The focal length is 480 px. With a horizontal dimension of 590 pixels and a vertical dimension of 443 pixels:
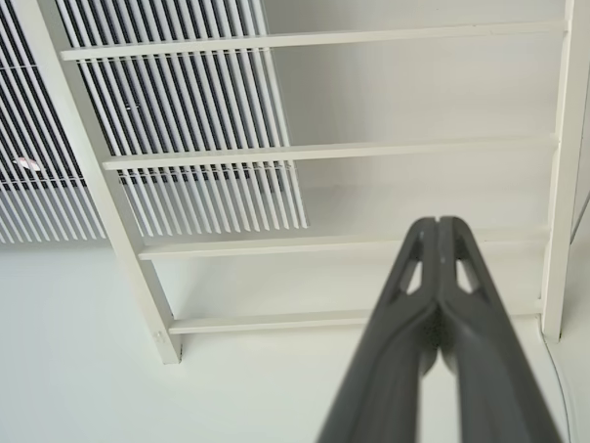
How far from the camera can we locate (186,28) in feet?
2.66

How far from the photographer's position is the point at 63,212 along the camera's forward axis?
50.02 inches

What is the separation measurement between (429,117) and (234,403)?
28.83 inches

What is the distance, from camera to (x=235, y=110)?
85.5 centimetres

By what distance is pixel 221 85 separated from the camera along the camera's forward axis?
840 millimetres

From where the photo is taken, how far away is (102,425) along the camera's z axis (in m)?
1.17

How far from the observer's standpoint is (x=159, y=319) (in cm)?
108.6

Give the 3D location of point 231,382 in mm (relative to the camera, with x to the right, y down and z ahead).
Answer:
(-126, 340, 1109)

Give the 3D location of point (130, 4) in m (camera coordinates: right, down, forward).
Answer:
(-0.252, -0.341, 0.814)

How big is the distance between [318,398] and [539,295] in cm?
51.4

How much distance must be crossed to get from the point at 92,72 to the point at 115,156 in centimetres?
14.7

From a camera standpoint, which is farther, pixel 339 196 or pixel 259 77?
pixel 339 196

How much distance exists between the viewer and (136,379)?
1.17 m

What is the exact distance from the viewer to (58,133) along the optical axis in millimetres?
1142

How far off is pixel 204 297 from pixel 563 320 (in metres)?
0.79

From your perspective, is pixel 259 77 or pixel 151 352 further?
pixel 151 352

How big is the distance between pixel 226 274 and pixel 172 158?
338 mm

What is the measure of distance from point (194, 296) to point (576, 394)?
851 mm

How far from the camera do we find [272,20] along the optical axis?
96.5 cm

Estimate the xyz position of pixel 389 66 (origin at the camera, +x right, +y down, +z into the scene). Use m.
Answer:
(0.189, -0.317, 0.952)
